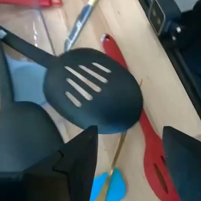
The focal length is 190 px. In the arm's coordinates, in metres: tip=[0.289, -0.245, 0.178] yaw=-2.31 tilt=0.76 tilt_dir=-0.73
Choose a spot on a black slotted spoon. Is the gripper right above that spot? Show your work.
Black slotted spoon: pixel (93, 89)
Where the gripper would land: (122, 162)
Error right in the picture ≈ -0.026 m
Error up in the picture ≈ 0.042 m
Picture right, in the arm's axes = (cos(yaw), sin(yaw)) = (cos(-2.31), sin(-2.31)) = (-0.674, -0.739)
Picture up, in the arm's axes = (-sin(yaw), cos(yaw)) = (0.739, -0.674)
Move = error right · picture right + error up · picture up = -0.026 · (-0.674, -0.739) + 0.042 · (0.739, -0.674) = (0.049, -0.009) m
Goal = tip + move = (0.289, -0.245) + (0.049, -0.009) = (0.338, -0.254) m
Distance to move = √(0.049² + (-0.009)²) = 0.050 m
Lined up (within 0.02 m)? 0.050 ≥ 0.02, so no
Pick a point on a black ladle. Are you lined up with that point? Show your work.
Black ladle: pixel (23, 134)
Where the gripper would land: (122, 162)
Error right in the picture ≈ -0.089 m
Error up in the picture ≈ 0.013 m
Picture right, in the arm's axes = (cos(yaw), sin(yaw)) = (cos(-2.31), sin(-2.31)) = (-0.674, -0.739)
Picture up, in the arm's axes = (-sin(yaw), cos(yaw)) = (0.739, -0.674)
Move = error right · picture right + error up · picture up = -0.089 · (-0.674, -0.739) + 0.013 · (0.739, -0.674) = (0.070, 0.057) m
Goal = tip + move = (0.289, -0.245) + (0.070, 0.057) = (0.359, -0.188) m
Distance to move = √(0.070² + 0.057²) = 0.090 m
Lined up (within 0.02 m)? 0.090 ≥ 0.02, so no
